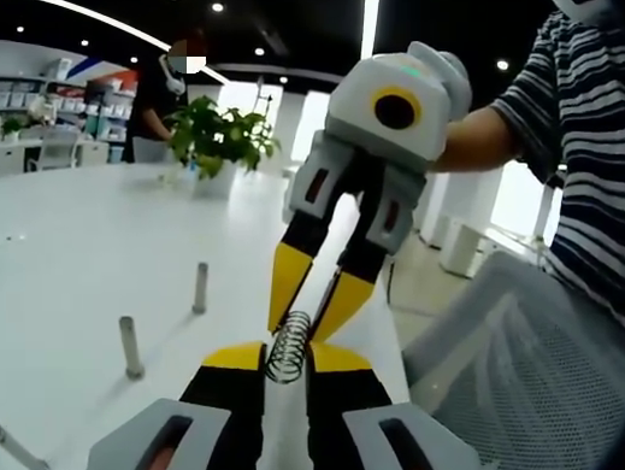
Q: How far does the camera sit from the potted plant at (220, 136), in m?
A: 0.74 m
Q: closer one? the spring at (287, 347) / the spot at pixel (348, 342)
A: the spring at (287, 347)
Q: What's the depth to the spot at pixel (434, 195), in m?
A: 4.66 m
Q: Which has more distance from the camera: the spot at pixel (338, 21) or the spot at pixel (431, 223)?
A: the spot at pixel (431, 223)
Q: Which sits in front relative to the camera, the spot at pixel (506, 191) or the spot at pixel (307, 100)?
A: the spot at pixel (506, 191)
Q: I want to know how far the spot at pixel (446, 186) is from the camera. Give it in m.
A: 4.34 m
